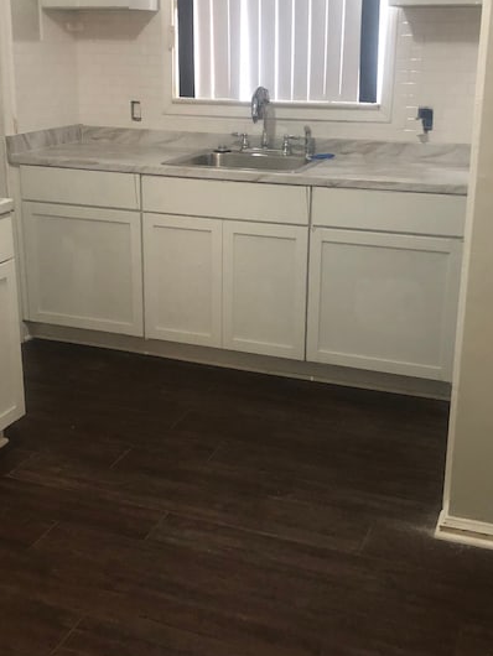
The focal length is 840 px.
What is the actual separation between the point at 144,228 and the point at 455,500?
1867 millimetres

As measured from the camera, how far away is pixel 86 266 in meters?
3.95

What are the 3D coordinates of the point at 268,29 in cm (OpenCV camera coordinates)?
(10, -143, 397)

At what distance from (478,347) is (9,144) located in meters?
2.45

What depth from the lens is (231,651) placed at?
214 centimetres

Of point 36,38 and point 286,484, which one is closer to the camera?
point 286,484

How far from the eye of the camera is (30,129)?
4013 millimetres

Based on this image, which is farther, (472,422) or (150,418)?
(150,418)

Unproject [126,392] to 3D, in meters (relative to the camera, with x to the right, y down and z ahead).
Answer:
(-0.51, 0.28, 3.61)

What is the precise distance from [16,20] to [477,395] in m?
2.72

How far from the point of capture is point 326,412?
345 centimetres

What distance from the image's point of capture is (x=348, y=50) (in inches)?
152

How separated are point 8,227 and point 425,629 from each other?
72.4 inches

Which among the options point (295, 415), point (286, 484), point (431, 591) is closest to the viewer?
point (431, 591)

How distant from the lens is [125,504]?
2759 millimetres

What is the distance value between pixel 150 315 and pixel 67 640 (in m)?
1.94

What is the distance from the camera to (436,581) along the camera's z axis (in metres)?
2.42

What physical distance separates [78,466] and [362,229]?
1442 millimetres

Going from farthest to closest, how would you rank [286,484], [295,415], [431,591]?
[295,415], [286,484], [431,591]

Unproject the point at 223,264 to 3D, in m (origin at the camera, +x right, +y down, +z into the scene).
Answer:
(-0.10, -0.28, 3.69)

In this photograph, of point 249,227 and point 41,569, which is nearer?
point 41,569

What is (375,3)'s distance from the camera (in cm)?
375

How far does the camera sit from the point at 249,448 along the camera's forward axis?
124 inches
